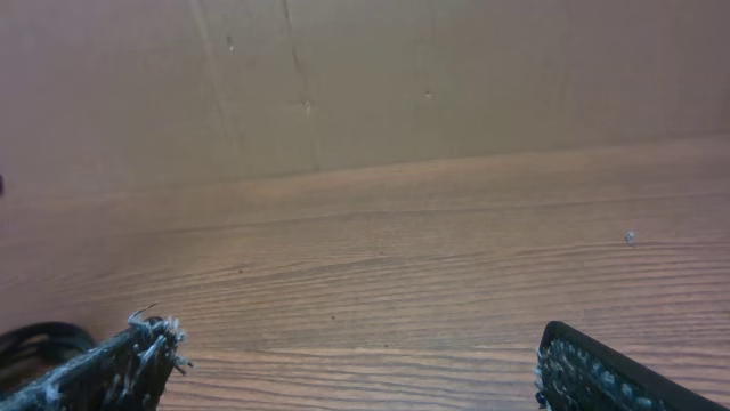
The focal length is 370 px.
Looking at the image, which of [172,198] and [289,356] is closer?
[289,356]

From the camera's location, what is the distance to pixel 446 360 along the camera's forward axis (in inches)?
11.05

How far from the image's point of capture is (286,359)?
30.5 centimetres

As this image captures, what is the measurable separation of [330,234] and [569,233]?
0.27 meters

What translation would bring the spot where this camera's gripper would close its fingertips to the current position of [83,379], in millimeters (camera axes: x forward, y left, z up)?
(-31, 48, 4)

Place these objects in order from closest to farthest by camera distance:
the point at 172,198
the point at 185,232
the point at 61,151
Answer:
the point at 185,232 → the point at 172,198 → the point at 61,151

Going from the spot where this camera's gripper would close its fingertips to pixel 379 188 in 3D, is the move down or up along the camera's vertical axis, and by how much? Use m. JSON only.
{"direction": "up", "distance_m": 0.056}

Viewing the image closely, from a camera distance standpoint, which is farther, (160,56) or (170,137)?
(170,137)

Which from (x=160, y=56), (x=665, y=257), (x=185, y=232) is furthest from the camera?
(x=160, y=56)

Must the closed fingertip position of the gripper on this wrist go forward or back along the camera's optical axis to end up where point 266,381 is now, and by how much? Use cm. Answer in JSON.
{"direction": "forward", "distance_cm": 19.4}

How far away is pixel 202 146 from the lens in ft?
2.12

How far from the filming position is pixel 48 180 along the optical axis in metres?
0.72

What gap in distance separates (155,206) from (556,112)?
0.66 metres

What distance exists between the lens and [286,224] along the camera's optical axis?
1.638 feet

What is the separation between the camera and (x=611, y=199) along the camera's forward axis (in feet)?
1.41

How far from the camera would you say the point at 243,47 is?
0.56 meters

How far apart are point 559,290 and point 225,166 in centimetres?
55.5

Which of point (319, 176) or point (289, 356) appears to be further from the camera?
point (319, 176)

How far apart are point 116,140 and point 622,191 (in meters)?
0.79

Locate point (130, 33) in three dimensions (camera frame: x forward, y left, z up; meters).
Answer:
(0.569, 0.359, 0.263)

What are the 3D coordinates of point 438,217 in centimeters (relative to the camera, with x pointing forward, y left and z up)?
(45.5, -9.4, -1.7)

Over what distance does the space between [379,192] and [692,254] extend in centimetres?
34.9

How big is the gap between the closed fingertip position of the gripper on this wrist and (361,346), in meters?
0.23

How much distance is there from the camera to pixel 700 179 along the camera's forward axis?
1.425 ft

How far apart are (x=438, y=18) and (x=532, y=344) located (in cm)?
43.3

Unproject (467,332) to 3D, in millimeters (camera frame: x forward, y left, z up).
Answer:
(300, -85, -105)

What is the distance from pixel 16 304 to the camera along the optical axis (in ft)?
1.42
